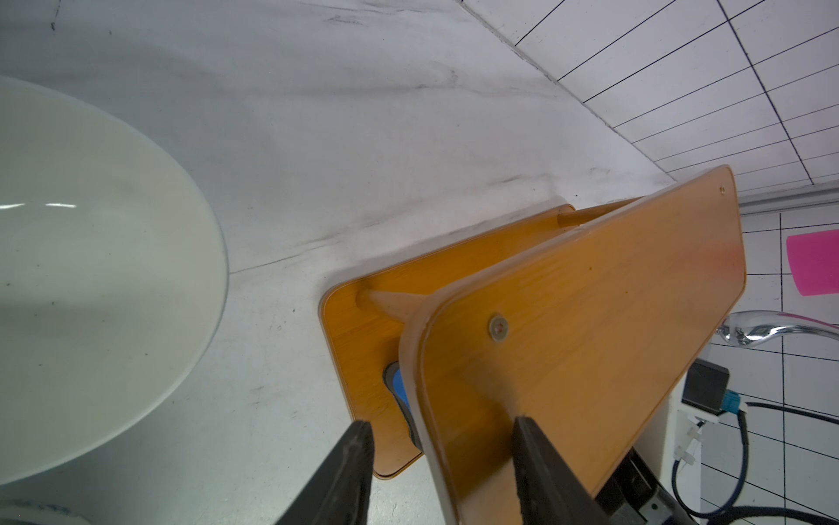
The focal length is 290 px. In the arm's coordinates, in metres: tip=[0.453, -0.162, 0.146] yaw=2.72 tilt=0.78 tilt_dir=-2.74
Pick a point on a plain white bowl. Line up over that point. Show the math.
Plain white bowl: pixel (115, 257)
Where the gripper would land: (333, 357)
Offset right in the picture: about -0.106 m
Offset up in the picture: about 0.059 m
Picture right, in the arm's axes = (cos(yaw), sin(yaw)) = (cos(2.72), sin(2.72)) = (-0.912, 0.409)
Picture up, in the arm's axes = (-sin(yaw), cos(yaw)) = (-0.409, -0.912)
Move = offset right * picture right + offset up * picture up = -0.106 * (-0.912, 0.409) + 0.059 * (-0.409, -0.912) = (0.073, -0.097) m
New position = tip + move = (0.453, -0.162) + (0.073, -0.097) = (0.526, -0.259) m
Length of the move = sqrt(0.073^2 + (-0.097)^2) = 0.121 m
Already lined up (within 0.02 m)? 0.121 >= 0.02, so no
